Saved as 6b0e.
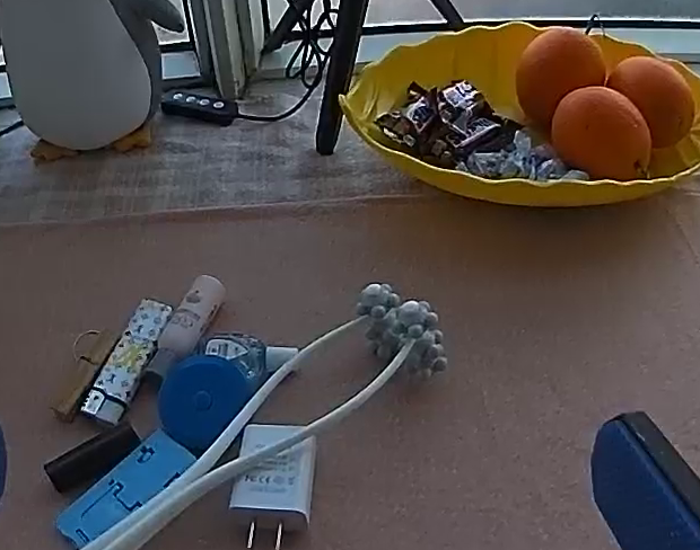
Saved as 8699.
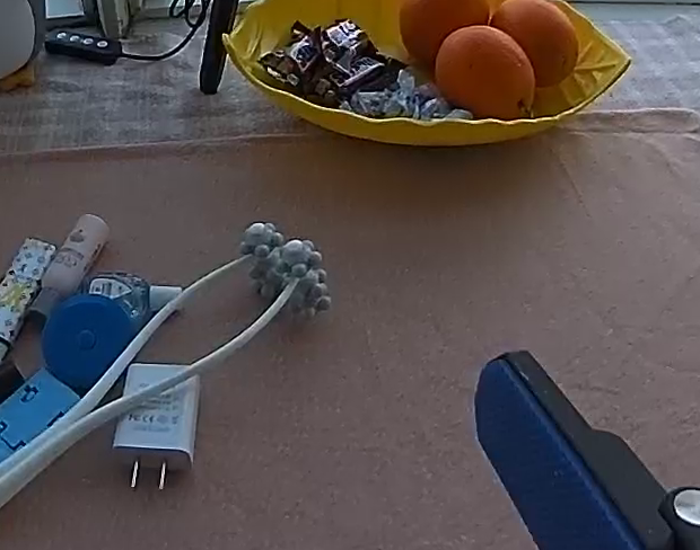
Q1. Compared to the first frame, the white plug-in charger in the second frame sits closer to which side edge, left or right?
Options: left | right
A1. left

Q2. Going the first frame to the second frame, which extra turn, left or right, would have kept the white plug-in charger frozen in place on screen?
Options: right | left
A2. left

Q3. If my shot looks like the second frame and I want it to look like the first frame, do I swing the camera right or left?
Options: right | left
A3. left

